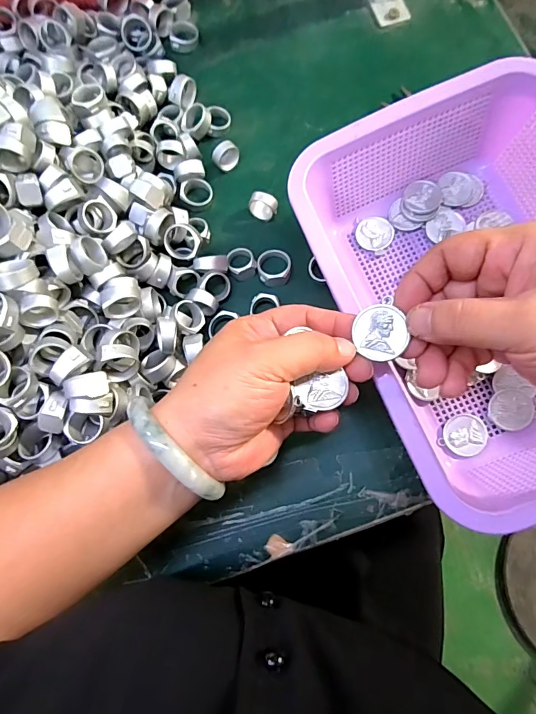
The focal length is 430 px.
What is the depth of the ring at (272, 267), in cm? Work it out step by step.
Opposite edges: (274, 249), (274, 286)
Actual span ≈ 3.0 cm
Span in the image = 286 - 249 = 37 px
Distance from the camera = focal length * actual span / span in the image = 430 * 3.0 / 37 = 34.9 cm
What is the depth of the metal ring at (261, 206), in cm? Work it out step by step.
Opposite edges: (263, 191), (263, 221)
Actual span ≈ 2.4 cm
Span in the image = 221 - 191 = 30 px
Distance from the camera = focal length * actual span / span in the image = 430 * 2.4 / 30 = 34.4 cm
